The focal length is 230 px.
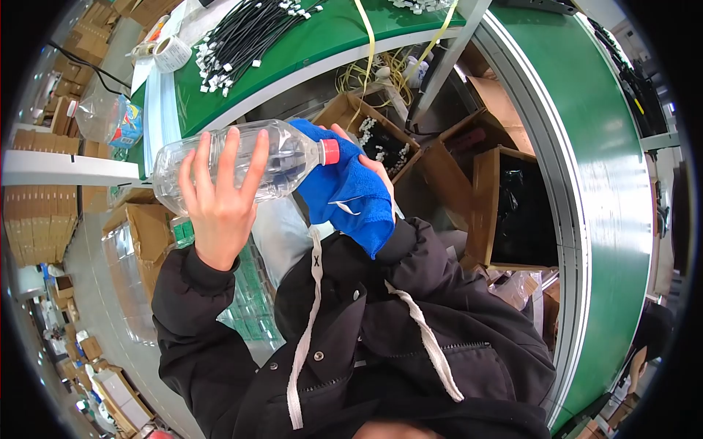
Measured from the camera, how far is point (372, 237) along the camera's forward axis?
278 millimetres

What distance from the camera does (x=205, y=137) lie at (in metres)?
0.187

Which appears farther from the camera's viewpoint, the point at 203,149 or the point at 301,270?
the point at 301,270

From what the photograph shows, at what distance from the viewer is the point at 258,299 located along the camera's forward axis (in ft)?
2.636

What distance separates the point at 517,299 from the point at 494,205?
0.613 metres

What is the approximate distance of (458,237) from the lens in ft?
3.337

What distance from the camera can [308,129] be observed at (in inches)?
10.37

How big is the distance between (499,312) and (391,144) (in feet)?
2.719

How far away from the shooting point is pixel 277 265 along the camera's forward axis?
47.5 centimetres

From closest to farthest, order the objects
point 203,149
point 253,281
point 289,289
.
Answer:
point 203,149
point 289,289
point 253,281

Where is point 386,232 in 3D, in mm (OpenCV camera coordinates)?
(49, 15, 267)

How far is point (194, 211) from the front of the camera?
0.602 ft

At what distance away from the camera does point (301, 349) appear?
0.722ft

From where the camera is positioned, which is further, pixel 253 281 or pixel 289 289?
pixel 253 281

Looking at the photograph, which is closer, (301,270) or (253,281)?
(301,270)

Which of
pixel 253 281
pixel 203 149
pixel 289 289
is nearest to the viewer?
pixel 203 149

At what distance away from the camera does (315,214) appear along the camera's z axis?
0.324 m

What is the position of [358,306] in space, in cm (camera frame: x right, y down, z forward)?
(1.5, 10.2, 24.8)

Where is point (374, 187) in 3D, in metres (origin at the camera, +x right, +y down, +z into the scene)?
(0.031, -0.034, 0.242)

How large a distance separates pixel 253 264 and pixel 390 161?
0.711 meters

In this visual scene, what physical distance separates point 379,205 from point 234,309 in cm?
86.0

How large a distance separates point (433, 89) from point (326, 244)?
0.537 m

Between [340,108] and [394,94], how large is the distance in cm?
26.6
